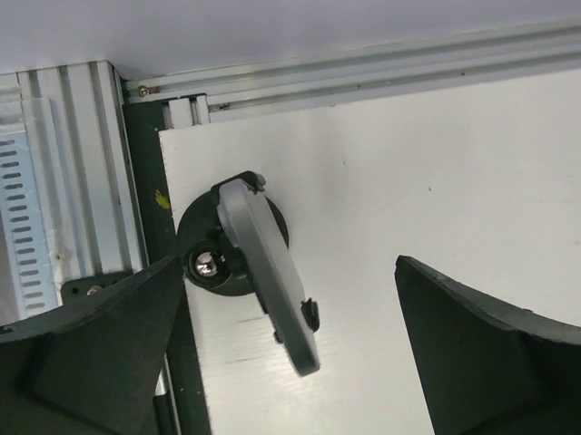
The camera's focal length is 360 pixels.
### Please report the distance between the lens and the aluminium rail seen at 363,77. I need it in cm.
approx. 39.6 cm

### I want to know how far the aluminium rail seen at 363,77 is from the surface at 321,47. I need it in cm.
approx. 5.8 cm

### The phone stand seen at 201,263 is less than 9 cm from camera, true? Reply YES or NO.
NO

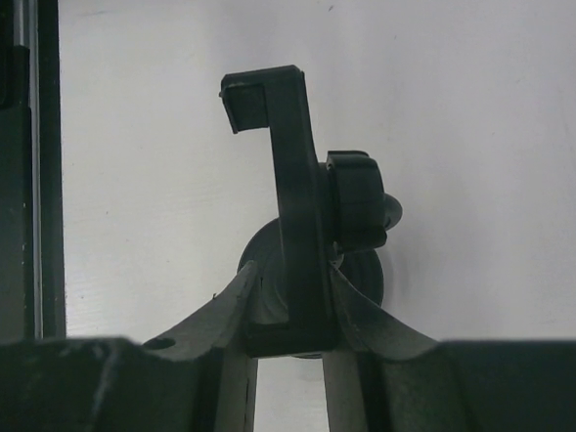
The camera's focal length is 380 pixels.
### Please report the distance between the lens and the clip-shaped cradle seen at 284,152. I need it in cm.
approx. 10.8 cm

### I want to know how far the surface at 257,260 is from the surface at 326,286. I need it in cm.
approx. 19.8 cm

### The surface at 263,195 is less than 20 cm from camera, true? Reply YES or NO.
NO

